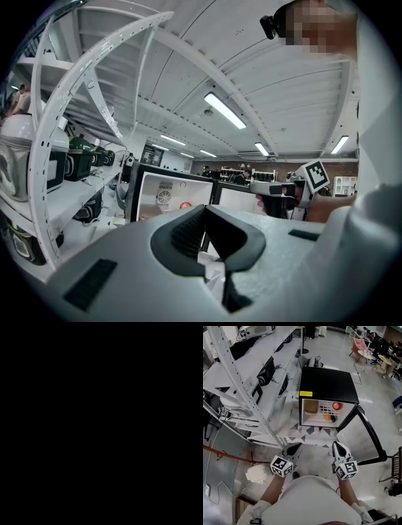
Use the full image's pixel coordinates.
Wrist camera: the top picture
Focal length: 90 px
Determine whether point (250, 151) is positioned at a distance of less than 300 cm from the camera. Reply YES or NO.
NO.
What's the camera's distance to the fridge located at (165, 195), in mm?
555 mm.
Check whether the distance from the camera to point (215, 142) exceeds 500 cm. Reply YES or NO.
NO.
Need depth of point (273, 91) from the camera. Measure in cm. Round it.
126 cm.
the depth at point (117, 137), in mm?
724 mm.
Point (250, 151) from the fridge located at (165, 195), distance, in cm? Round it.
462 cm.
